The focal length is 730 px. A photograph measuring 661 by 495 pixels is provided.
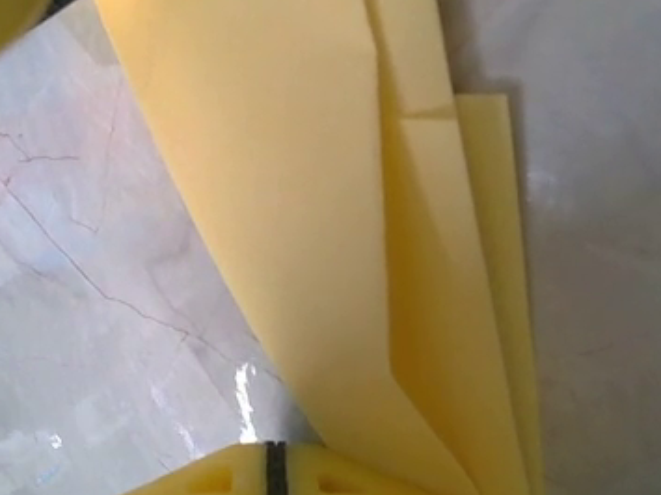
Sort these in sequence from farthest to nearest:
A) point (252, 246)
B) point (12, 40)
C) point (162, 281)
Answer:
point (162, 281)
point (252, 246)
point (12, 40)

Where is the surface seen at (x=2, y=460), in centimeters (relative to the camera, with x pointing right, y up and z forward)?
(-9.5, -6.2, 20.7)

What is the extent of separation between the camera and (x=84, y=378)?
0.446 feet

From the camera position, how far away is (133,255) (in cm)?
10.3

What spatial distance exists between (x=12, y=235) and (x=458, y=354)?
9.8 cm

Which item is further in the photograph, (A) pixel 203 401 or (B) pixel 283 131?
(A) pixel 203 401

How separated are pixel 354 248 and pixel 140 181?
0.04 meters

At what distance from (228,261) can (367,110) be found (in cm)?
3.1

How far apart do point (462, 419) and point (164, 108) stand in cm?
4.5

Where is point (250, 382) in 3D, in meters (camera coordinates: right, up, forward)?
(-0.011, -0.017, 0.095)

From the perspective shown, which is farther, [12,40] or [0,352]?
[0,352]

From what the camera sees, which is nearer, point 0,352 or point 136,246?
point 136,246

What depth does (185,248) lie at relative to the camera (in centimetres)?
9.3

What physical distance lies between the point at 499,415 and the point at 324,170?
27mm

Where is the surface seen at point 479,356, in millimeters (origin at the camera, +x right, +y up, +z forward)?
(13, -9, 65)

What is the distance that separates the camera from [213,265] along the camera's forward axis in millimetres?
90

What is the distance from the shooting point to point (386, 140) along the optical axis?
0.06 m

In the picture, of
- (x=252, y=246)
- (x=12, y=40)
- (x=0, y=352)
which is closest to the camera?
(x=12, y=40)

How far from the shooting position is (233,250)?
0.08m

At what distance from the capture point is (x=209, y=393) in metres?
0.10

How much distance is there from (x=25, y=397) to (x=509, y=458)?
13.4 centimetres

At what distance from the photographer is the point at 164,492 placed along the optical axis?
7.6cm

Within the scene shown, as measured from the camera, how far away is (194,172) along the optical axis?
8.2 centimetres
